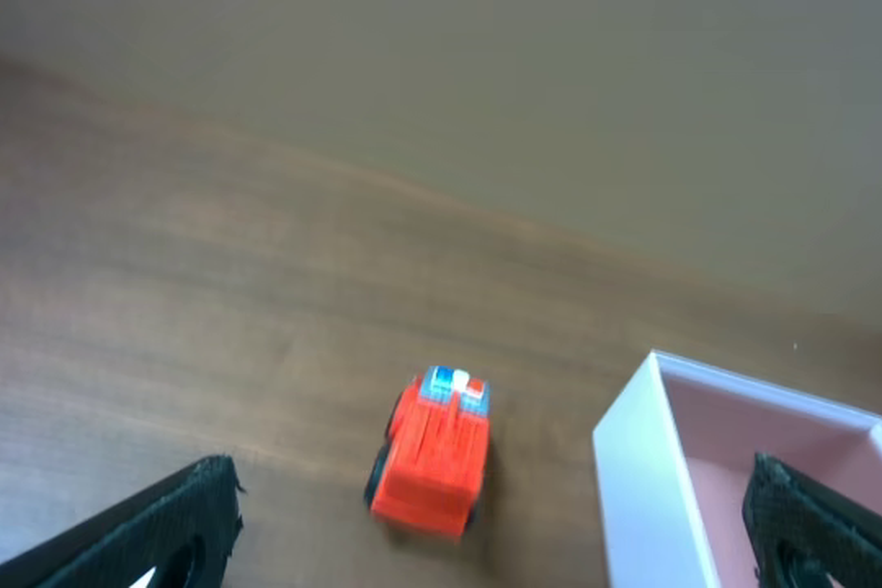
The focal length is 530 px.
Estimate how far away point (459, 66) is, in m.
0.533
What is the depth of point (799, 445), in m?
0.388
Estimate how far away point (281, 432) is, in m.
0.323
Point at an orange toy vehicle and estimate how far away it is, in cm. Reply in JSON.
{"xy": [425, 479], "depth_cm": 26.4}
